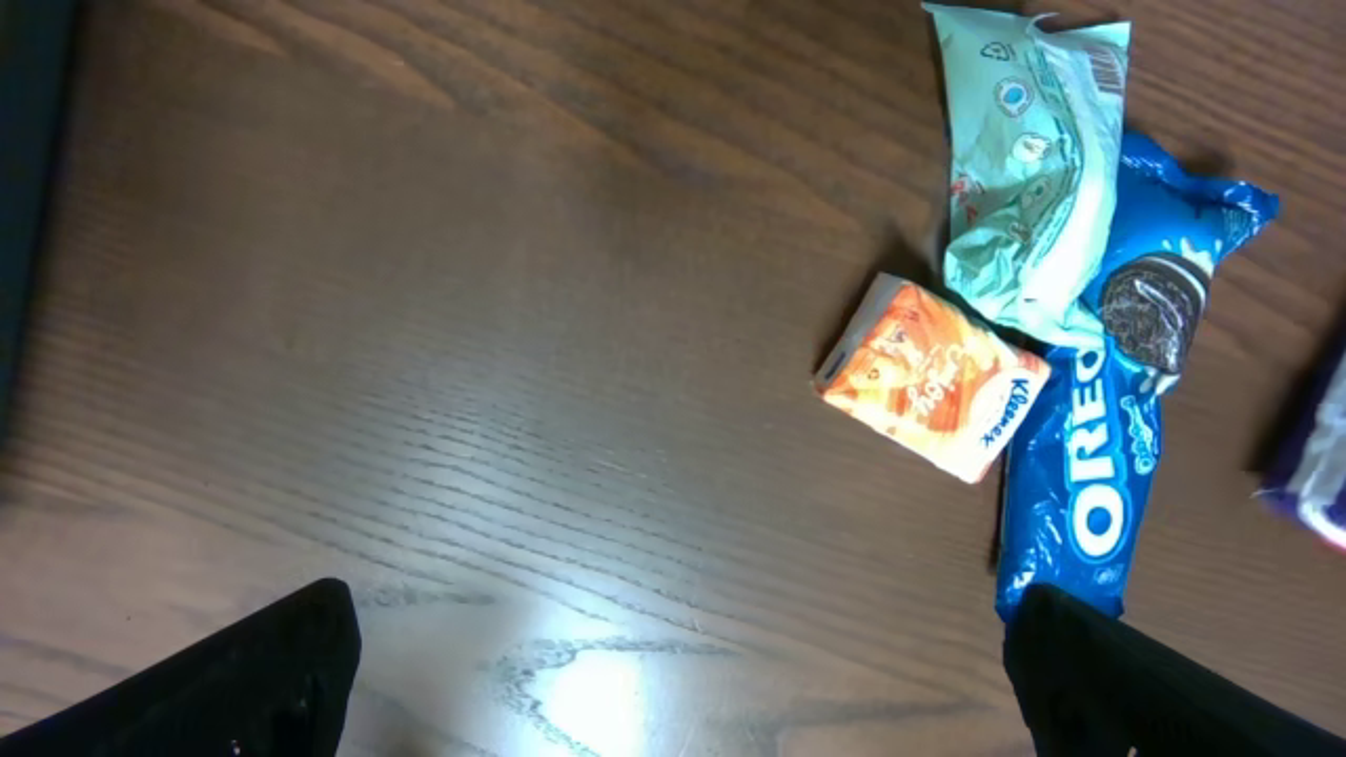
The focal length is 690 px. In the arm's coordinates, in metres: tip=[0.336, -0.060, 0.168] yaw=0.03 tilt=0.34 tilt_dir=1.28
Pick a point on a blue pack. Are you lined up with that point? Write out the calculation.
Blue pack: pixel (1086, 444)
Going straight down, the gripper lands at: (628, 402)
Error right in the image ≈ 0.174 m
Error up in the image ≈ -0.012 m
Image right, in the arm's axes = (cos(yaw), sin(yaw)) = (cos(0.03), sin(0.03)) = (1.000, 0.030)
Image up, in the arm's axes = (-sin(yaw), cos(yaw)) = (-0.030, 1.000)
Move = error right × image right + error up × image up = 0.174 × (1.000, 0.030) + (-0.012) × (-0.030, 1.000) = (0.174, -0.007) m
New position = tip + move = (0.336, -0.060) + (0.174, -0.007) = (0.510, -0.067) m
Length of the move = √(0.174² + (-0.007)²) = 0.174 m
Lined up (within 0.02 m)? 0.174 ≥ 0.02, so no
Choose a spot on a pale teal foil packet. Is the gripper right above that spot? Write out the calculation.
Pale teal foil packet: pixel (1035, 83)
Going straight down, the gripper lands at: (628, 402)
Error right in the image ≈ 0.136 m
Error up in the image ≈ 0.116 m
Image right, in the arm's axes = (cos(yaw), sin(yaw)) = (cos(0.03), sin(0.03)) = (1.000, 0.030)
Image up, in the arm's axes = (-sin(yaw), cos(yaw)) = (-0.030, 1.000)
Move = error right × image right + error up × image up = 0.136 × (1.000, 0.030) + 0.116 × (-0.030, 1.000) = (0.133, 0.120) m
New position = tip + move = (0.336, -0.060) + (0.133, 0.120) = (0.469, 0.060) m
Length of the move = √(0.133² + 0.120²) = 0.179 m
Lined up (within 0.02 m)? 0.179 ≥ 0.02, so no
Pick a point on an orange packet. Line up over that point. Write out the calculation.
Orange packet: pixel (922, 375)
Going straight down, the gripper lands at: (628, 402)
Error right in the image ≈ 0.105 m
Error up in the image ≈ 0.015 m
Image right, in the arm's axes = (cos(yaw), sin(yaw)) = (cos(0.03), sin(0.03)) = (1.000, 0.030)
Image up, in the arm's axes = (-sin(yaw), cos(yaw)) = (-0.030, 1.000)
Move = error right × image right + error up × image up = 0.105 × (1.000, 0.030) + 0.015 × (-0.030, 1.000) = (0.105, 0.018) m
New position = tip + move = (0.336, -0.060) + (0.105, 0.018) = (0.441, -0.042) m
Length of the move = √(0.105² + 0.018²) = 0.107 m
Lined up to begin with (within 0.02 m)? 0.107 ≥ 0.02, so no
